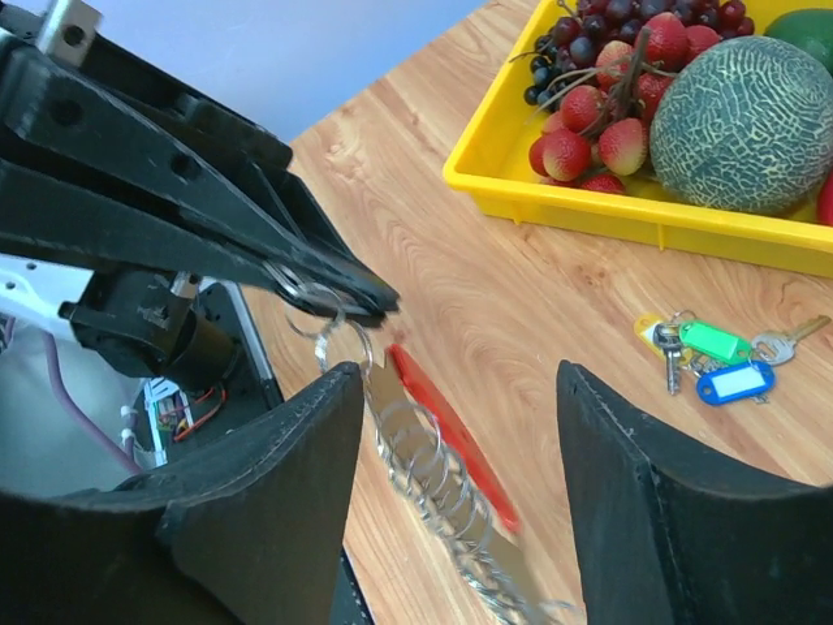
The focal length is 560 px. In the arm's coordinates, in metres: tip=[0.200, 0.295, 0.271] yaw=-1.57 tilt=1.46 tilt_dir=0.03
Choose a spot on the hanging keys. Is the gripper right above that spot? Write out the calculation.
Hanging keys: pixel (736, 382)
Going straight down, the gripper lands at: (580, 548)
Error right in the picture ≈ 0.114 m
Error up in the picture ≈ 0.093 m
Picture right, in the arm's axes = (cos(yaw), sin(yaw)) = (cos(-1.57), sin(-1.57)) = (0.001, -1.000)
Picture up, in the arm's axes = (-sin(yaw), cos(yaw)) = (1.000, 0.001)
Move = error right × picture right + error up × picture up = 0.114 × (0.001, -1.000) + 0.093 × (1.000, 0.001) = (0.093, -0.114) m
Goal = tip + move = (0.200, 0.295) + (0.093, -0.114) = (0.293, 0.181) m
Distance to move = √(0.093² + (-0.114)²) = 0.147 m
Lined up (within 0.02 m)? 0.147 ≥ 0.02, so no
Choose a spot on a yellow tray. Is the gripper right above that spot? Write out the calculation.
Yellow tray: pixel (695, 235)
Going straight down, the gripper lands at: (580, 548)
Error right in the picture ≈ 0.111 m
Error up in the picture ≈ 0.196 m
Picture right, in the arm's axes = (cos(yaw), sin(yaw)) = (cos(-1.57), sin(-1.57)) = (0.001, -1.000)
Picture up, in the arm's axes = (-sin(yaw), cos(yaw)) = (1.000, 0.001)
Move = error right × picture right + error up × picture up = 0.111 × (0.001, -1.000) + 0.196 × (1.000, 0.001) = (0.196, -0.111) m
Goal = tip + move = (0.200, 0.295) + (0.196, -0.111) = (0.396, 0.184) m
Distance to move = √(0.196² + (-0.111)²) = 0.225 m
Lined up (within 0.02 m)? 0.225 ≥ 0.02, so no
